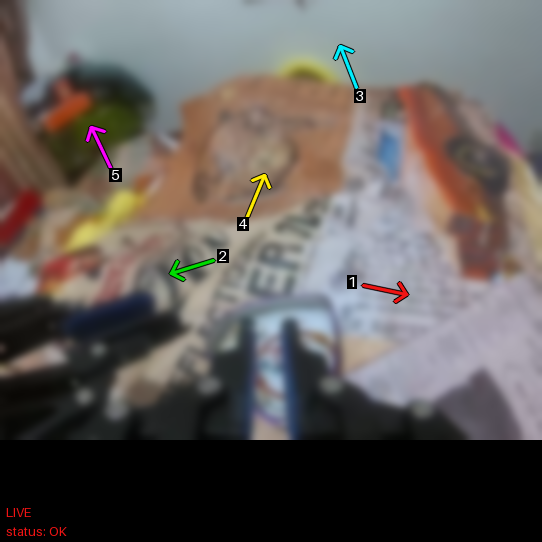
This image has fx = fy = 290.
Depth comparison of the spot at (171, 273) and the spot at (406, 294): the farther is the spot at (171, 273).
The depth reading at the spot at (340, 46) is 1.130 metres.
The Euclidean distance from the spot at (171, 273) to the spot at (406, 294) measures 0.248 metres.
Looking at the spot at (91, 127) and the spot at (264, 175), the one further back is the spot at (91, 127).
